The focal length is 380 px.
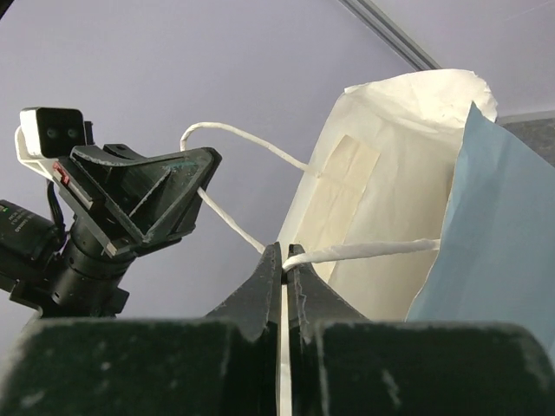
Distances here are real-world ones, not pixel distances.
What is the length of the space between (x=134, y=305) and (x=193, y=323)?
77.2cm

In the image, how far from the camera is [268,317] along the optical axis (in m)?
0.078

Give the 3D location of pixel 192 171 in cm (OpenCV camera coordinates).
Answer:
(-6.0, -2.6, 26.9)

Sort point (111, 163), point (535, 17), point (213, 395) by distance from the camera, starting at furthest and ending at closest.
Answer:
point (535, 17), point (111, 163), point (213, 395)

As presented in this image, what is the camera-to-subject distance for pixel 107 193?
290mm

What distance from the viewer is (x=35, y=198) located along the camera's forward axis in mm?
667

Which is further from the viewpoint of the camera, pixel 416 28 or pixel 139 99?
pixel 416 28

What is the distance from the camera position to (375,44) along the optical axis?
2.696 ft

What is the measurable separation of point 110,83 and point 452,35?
665 mm

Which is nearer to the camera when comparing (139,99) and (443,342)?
(443,342)

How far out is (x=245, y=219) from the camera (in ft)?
2.578

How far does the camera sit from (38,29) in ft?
2.100

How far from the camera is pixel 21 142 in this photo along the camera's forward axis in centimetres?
32.0

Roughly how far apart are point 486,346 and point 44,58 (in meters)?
0.788

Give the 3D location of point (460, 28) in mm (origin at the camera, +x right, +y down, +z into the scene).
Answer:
(355, -349, 711)

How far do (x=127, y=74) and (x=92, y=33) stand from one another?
0.283 ft

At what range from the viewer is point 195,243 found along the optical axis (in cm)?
75.9
